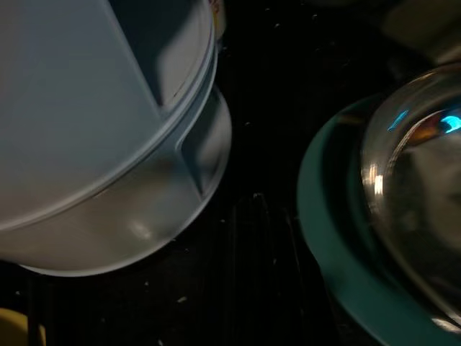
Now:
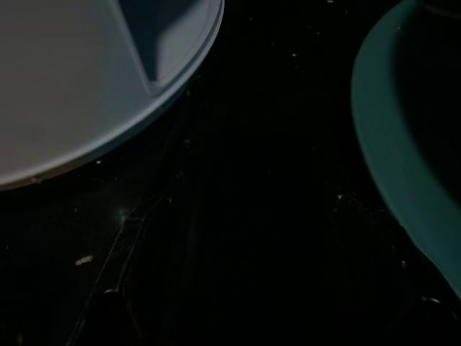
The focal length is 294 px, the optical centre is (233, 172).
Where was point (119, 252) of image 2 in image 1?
on the gripper
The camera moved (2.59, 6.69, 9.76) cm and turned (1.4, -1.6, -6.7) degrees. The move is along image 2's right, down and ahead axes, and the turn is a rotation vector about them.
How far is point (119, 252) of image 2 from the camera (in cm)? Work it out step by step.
Same point in image 1: it moves with the camera, so can't triangulate
Depth ≈ 7.0 cm
